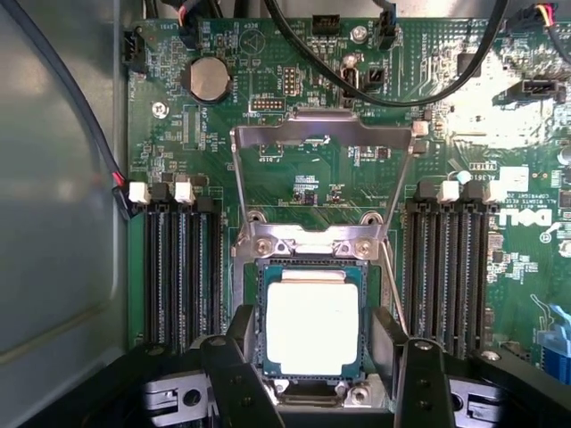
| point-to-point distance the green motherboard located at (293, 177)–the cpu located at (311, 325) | 7.0 centimeters |
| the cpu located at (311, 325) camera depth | 16.4 centimeters |
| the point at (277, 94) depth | 16.9 centimeters |
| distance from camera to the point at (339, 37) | 16.7 centimeters |
